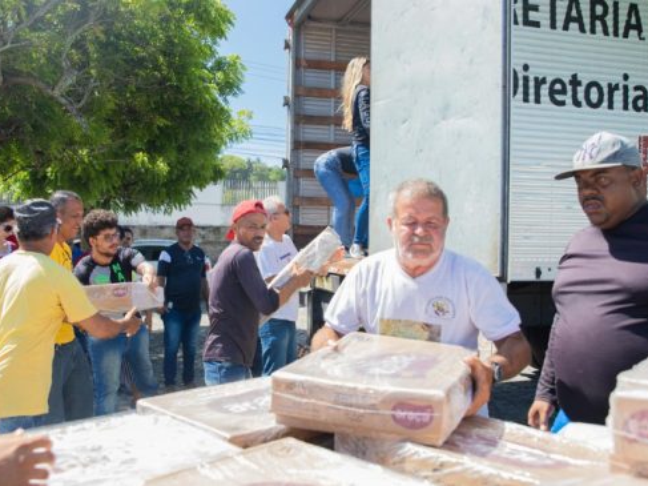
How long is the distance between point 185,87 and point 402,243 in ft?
38.6

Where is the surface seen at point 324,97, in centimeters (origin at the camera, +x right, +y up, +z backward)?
(0, 178, -812)

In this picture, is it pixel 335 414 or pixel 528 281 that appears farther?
pixel 528 281

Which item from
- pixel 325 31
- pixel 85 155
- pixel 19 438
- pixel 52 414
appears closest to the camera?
pixel 19 438

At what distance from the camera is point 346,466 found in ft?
4.42

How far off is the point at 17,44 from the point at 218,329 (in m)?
7.16

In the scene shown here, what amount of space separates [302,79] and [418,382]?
686 centimetres

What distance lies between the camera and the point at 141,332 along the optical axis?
17.8 feet

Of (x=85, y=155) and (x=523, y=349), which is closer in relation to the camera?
(x=523, y=349)

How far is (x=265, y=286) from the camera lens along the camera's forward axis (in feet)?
12.5

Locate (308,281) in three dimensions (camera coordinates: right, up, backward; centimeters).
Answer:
(-10, -23, -398)

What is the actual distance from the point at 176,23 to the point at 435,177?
10526 millimetres

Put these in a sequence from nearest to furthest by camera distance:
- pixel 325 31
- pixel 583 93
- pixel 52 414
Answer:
pixel 52 414
pixel 583 93
pixel 325 31

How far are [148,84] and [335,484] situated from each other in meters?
12.6

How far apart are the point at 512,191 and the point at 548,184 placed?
0.90 ft

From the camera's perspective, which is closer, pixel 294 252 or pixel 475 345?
pixel 475 345

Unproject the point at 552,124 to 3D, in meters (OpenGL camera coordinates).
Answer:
(1.41, 0.73, -4.14)

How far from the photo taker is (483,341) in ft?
16.6

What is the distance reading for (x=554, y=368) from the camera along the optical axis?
2715 mm

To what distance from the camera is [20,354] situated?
3083 mm

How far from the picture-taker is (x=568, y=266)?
107 inches

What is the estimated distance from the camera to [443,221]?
2.38 metres

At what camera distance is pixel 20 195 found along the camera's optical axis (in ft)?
48.0
